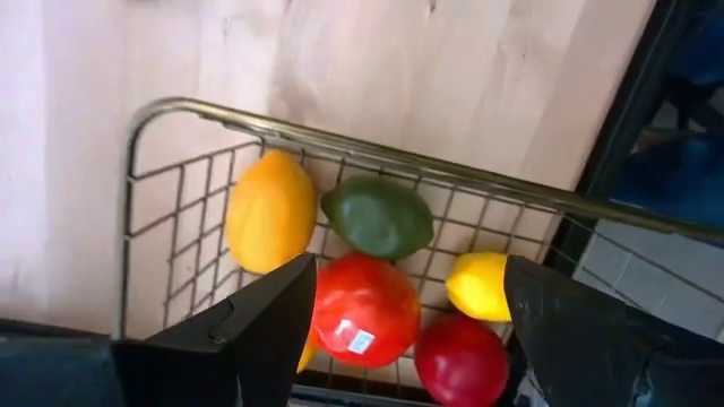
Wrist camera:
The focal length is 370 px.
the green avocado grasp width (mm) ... 48
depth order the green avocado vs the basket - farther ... basket
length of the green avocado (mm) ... 75
